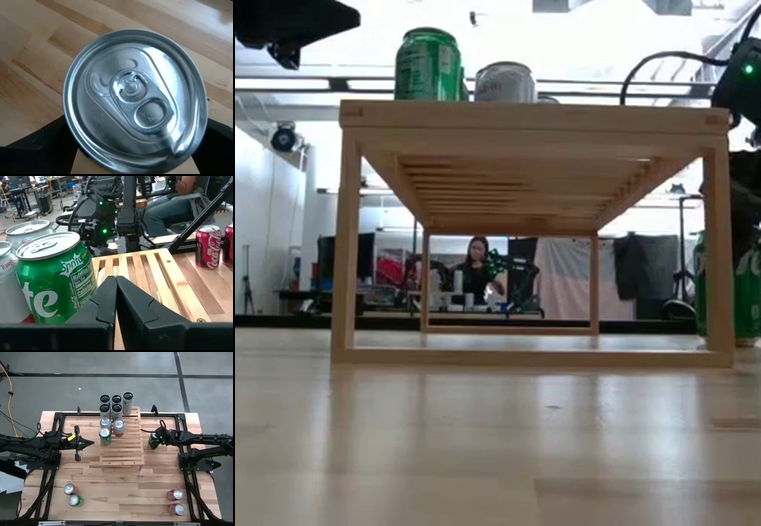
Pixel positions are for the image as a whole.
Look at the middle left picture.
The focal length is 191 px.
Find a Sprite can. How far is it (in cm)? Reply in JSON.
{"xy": [57, 282], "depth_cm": 14.1}
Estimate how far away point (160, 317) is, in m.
0.061
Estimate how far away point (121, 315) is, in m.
0.088
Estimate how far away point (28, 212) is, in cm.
523.9
